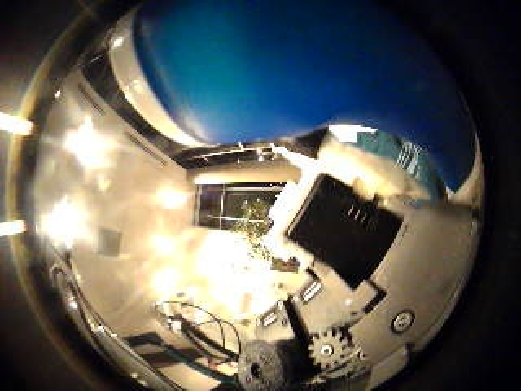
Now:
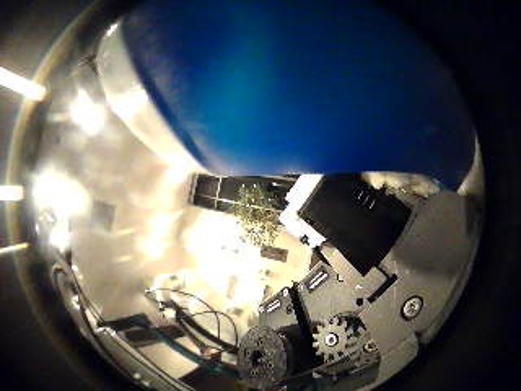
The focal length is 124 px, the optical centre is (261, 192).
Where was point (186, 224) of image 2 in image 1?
[192, 244]
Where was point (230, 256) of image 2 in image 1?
[239, 272]
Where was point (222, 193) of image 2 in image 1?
[225, 211]
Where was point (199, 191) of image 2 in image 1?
[202, 212]
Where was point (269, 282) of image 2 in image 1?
[282, 295]
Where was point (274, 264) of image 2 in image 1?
[287, 277]
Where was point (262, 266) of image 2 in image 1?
[276, 280]
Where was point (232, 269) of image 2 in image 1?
[242, 285]
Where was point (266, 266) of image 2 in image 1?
[279, 279]
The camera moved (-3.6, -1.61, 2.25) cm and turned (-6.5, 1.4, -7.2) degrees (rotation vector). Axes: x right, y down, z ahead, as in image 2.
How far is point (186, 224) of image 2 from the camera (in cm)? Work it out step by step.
Match in image 1: (192, 244)
Lens distortion: too large to triangulate
Depth ≈ 294.1 cm
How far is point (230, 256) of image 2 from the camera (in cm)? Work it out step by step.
Match in image 1: (239, 272)
Lens distortion: too large to triangulate
Depth ≈ 258.2 cm
